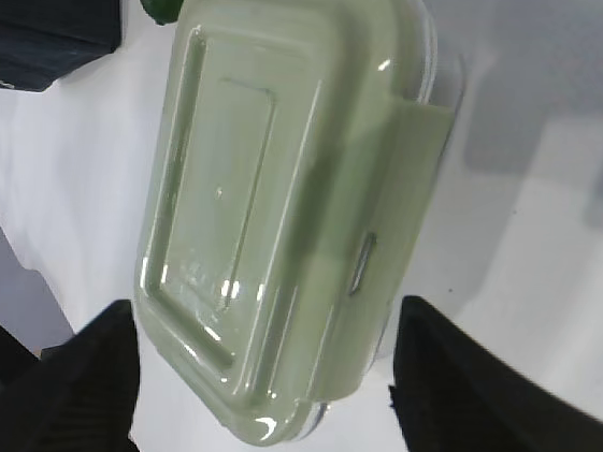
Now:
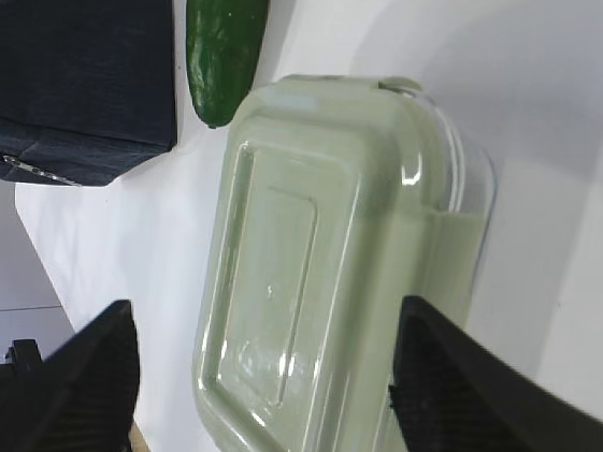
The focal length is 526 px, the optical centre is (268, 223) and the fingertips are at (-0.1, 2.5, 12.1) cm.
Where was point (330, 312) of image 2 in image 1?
[283, 213]
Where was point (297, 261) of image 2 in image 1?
[250, 160]
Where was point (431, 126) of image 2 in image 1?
[407, 4]
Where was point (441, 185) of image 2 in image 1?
[411, 72]
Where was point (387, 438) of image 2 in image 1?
[334, 340]
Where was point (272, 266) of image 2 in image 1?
[223, 166]
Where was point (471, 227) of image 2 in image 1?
[438, 119]
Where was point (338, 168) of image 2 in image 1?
[300, 53]
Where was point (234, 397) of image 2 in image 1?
[178, 303]
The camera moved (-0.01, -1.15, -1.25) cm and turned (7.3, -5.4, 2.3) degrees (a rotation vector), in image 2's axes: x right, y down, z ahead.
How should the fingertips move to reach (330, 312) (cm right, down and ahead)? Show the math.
Match in image 1: (283, 213)
Lens distortion: small
Corrected for the turn = (283, 213) rotated by (-7.3, 5.4, -2.3) degrees = (334, 279)
Parallax in y = 279 - 312 = -33 px
Pixels from centre = 279 - 223 = 56 px
Depth = (focal length * move down - pixels from centre * move ahead) / parallax = (526 * (-1.15) - 56 * (-1.25)) / (-33) = (-604.9 - (-70)) / (-33) = -534.9 / (-33) = 16.2 cm
Right of the camera = (x - centre x) * depth / focal length = (330 - 268) * 16.2 / 526 = 1.9 cm
Down from the camera = (y - centre y) * depth / focal length = (312 - 223) * 16.2 / 526 = 2.7 cm
Offset = (right, down, depth) - fingertips = (1.9, 2.7, 16.2) - (-0.1, 2.5, 12.1) = (2.0, 0.2, 4.1) cm
If I closed now, would that point be between the fingertips? no
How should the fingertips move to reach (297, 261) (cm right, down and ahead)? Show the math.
Match in image 1: (250, 160)
Lens distortion: small
Corrected for the turn = (250, 160) rotated by (-7.3, 5.4, -2.3) degrees = (298, 227)
Parallax in y = 227 - 261 = -34 px
Pixels from centre = 227 - 223 = 4 px
Depth = (focal length * move down - pixels from centre * move ahead) / parallax = (526 * (-1.15) - 4 * (-1.25)) / (-34) = (-604.9 - (-5)) / (-34) = -599.9 / (-34) = 17.6 cm
Right of the camera = (x - centre x) * depth / focal length = (297 - 268) * 17.6 / 526 = 1.0 cm
Down from the camera = (y - centre y) * depth / focal length = (261 - 223) * 17.6 / 526 = 1.3 cm
Offset = (right, down, depth) - fingertips = (1.0, 1.3, 17.6) - (-0.1, 2.5, 12.1) = (1.1, -1.2, 5.5) cm
If I closed now, would that point be between the fingertips? no
